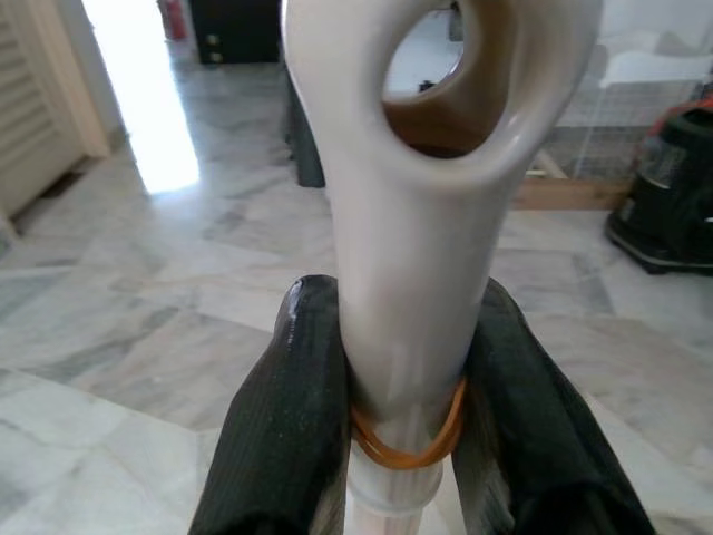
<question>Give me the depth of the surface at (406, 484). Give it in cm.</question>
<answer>9.8cm</answer>
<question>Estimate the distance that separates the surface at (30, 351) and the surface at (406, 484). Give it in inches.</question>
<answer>49.9in</answer>
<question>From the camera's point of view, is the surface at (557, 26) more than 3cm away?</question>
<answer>Yep</answer>
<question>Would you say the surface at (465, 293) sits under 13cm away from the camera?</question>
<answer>Yep</answer>
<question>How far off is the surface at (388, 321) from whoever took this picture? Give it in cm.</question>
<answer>6.3cm</answer>
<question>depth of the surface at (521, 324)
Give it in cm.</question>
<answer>8.2cm</answer>
